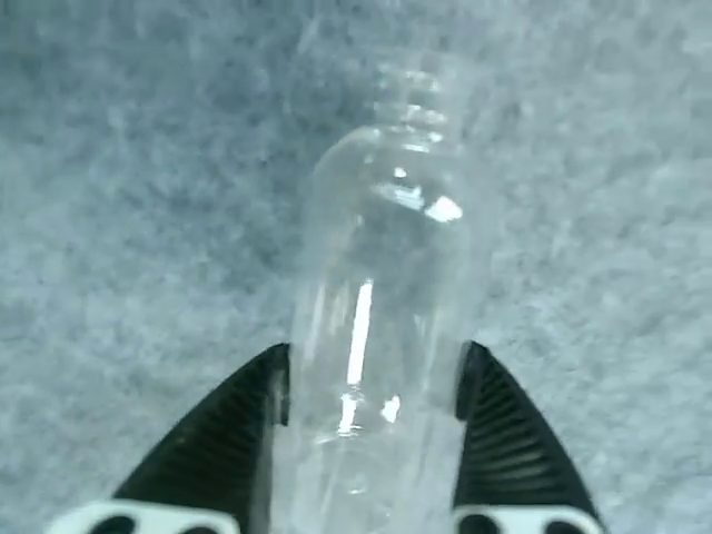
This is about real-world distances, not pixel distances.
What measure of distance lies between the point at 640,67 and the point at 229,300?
120mm

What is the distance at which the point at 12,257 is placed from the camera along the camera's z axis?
5.08 inches

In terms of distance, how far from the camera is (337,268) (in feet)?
0.418

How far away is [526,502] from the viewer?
0.078 m

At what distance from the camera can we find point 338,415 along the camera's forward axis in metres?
0.138

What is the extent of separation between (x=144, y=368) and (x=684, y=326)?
0.157 m

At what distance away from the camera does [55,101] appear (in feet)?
0.385

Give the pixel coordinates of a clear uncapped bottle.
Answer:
(378, 323)

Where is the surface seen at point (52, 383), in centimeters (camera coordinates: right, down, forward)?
(-8.9, 3.3, 14.2)

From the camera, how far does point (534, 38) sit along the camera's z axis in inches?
4.71

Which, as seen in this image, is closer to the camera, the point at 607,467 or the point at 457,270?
the point at 457,270

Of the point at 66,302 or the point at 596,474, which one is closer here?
the point at 66,302

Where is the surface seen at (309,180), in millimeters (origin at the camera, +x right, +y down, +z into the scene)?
(-15, -22, 126)

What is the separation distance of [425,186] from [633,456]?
11.6cm

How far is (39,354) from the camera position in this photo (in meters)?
0.139

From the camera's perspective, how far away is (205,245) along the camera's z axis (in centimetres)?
13.1

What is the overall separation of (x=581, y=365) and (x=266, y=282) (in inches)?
3.77

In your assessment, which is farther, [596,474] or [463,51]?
[596,474]
